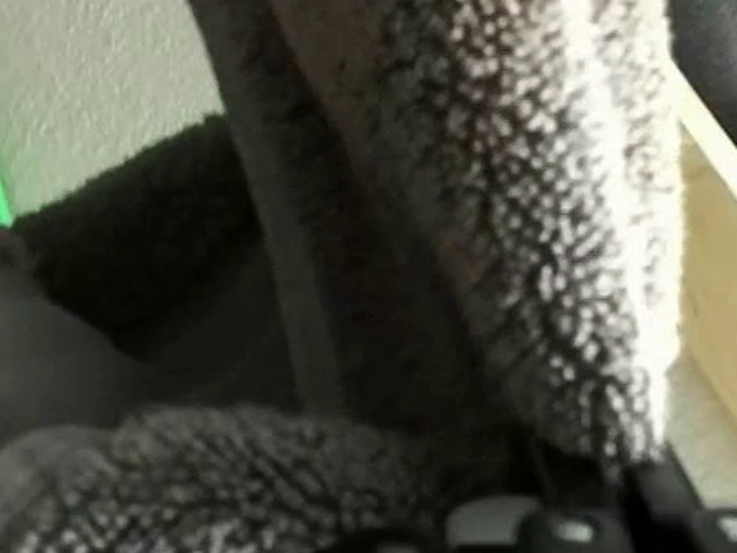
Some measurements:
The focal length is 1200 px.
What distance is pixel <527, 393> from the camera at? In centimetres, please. Around 14.0 centimetres.
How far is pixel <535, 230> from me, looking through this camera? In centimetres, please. Around 13.3 centimetres.
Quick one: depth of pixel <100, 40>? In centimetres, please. Around 79.4 centimetres.
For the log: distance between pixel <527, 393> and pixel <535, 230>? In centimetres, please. Around 2.0 centimetres.
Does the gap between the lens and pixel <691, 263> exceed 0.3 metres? Yes.
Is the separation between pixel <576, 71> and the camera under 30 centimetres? Yes.
